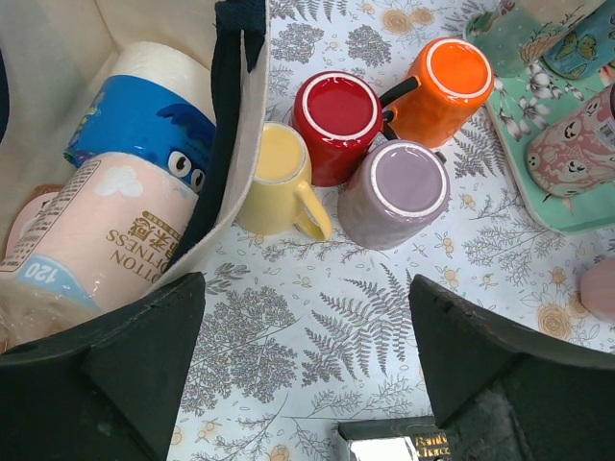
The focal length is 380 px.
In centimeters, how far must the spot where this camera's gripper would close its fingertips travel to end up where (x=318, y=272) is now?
23.3

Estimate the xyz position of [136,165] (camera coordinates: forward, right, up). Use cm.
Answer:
(25.1, -11.6, 4.6)

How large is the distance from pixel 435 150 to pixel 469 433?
396mm

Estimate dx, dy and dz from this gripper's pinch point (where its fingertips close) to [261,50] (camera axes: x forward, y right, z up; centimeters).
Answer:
(0.3, -1.7, 9.4)

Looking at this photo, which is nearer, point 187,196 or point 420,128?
point 187,196

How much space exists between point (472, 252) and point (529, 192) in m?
0.110

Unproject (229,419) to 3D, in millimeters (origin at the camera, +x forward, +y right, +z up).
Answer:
(334, -71, -166)

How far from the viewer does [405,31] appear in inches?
19.02

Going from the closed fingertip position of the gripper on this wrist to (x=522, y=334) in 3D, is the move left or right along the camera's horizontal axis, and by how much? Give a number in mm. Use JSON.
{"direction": "right", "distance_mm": 51}

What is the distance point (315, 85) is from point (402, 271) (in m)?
0.205

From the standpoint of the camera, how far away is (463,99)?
0.361 m

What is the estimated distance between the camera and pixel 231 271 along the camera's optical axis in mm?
369

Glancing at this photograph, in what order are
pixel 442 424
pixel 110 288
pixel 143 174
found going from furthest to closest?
pixel 143 174 → pixel 110 288 → pixel 442 424

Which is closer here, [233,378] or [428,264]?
[233,378]

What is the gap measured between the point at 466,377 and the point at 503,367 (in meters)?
0.020

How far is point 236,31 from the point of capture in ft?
0.510

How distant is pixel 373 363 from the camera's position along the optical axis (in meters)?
0.366

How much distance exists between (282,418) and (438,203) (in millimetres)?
239

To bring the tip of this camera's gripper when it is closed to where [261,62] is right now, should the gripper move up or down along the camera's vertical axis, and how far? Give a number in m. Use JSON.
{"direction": "up", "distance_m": 0.089}

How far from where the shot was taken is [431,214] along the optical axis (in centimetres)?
32.3

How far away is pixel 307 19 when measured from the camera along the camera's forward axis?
1.523ft

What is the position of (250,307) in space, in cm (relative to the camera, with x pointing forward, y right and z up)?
(36.2, -5.7, -7.1)

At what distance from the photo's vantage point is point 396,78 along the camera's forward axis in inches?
18.14

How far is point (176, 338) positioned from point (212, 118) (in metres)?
0.240

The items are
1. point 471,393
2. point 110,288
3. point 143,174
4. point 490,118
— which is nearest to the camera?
point 471,393

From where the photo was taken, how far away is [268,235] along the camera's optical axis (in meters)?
0.384

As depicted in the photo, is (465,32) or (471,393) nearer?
(471,393)
